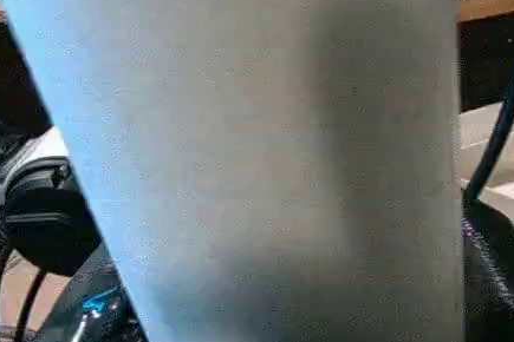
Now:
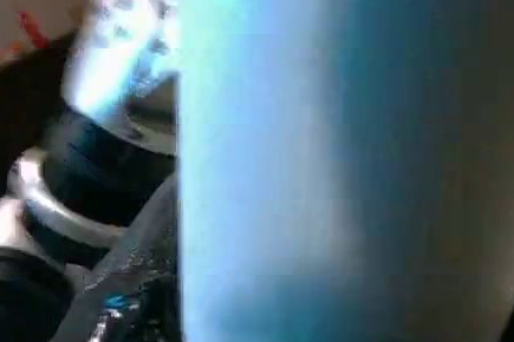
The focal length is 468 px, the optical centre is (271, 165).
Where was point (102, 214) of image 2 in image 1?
hidden
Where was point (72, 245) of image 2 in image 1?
hidden
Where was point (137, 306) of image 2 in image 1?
on the gripper
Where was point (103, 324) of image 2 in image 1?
on the gripper
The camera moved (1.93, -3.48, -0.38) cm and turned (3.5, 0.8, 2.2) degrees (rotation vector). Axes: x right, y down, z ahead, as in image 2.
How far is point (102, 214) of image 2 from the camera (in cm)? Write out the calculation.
Match in image 1: hidden, so can't triangulate
Depth by eye ≈ 21.0 cm
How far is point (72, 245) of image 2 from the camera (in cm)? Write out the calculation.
Match in image 1: hidden, so can't triangulate
Depth by eye ≈ 21.4 cm
